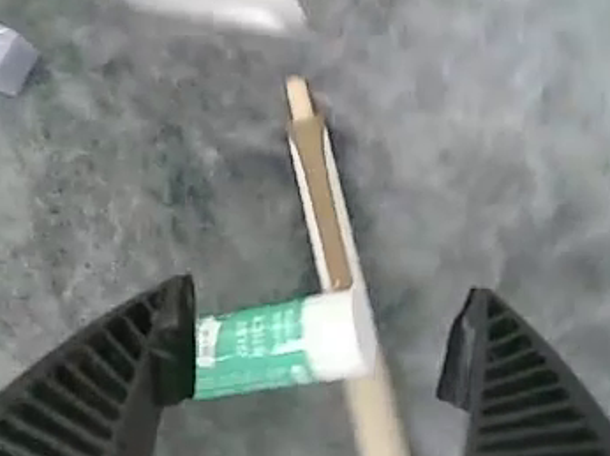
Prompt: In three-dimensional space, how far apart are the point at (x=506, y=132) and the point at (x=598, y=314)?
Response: Around 0.051 meters.

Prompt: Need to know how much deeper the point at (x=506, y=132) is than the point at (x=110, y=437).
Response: Around 0.115 meters.

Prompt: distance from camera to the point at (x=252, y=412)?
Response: Around 0.212 meters.

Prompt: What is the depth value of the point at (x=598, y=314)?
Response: Around 0.202 meters.

